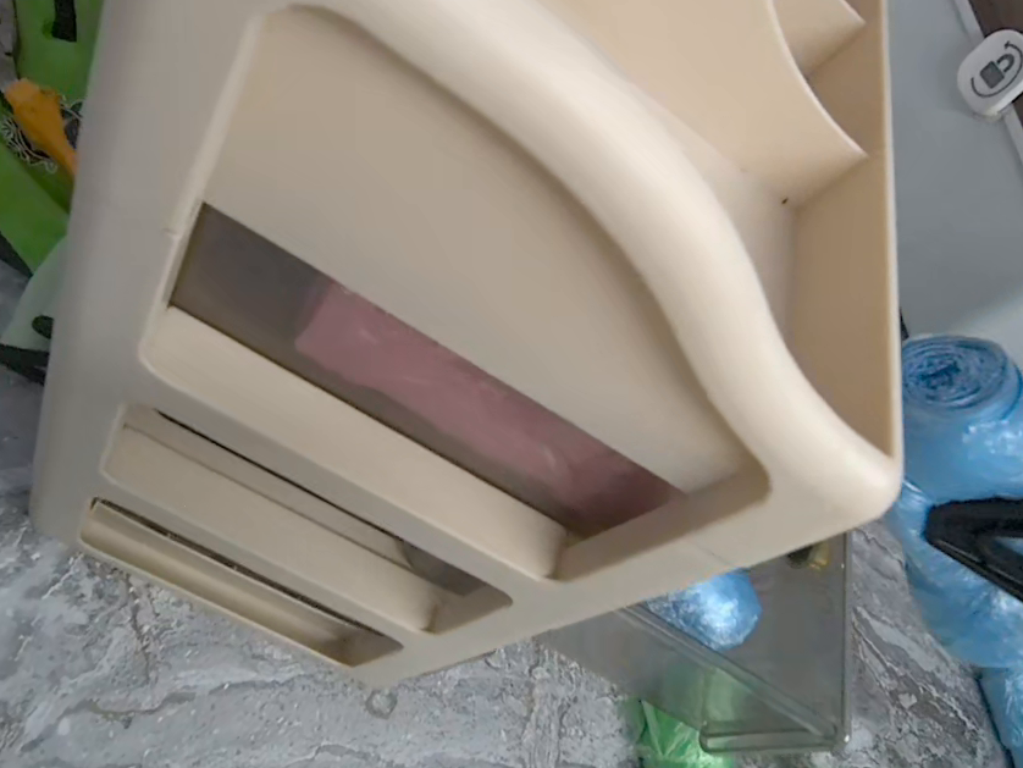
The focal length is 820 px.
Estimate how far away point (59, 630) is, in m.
0.303
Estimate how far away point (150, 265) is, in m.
0.151
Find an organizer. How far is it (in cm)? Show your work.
Location: (476, 358)
Opposite edges: (75, 201), (890, 201)
Span in pixels = 890 - 75 = 815 px
Actual span ≈ 17.5 cm
Distance from the camera = focal length * actual span / span in pixels = 820 * 17.5 / 815 = 17.6 cm
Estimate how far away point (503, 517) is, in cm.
21.2
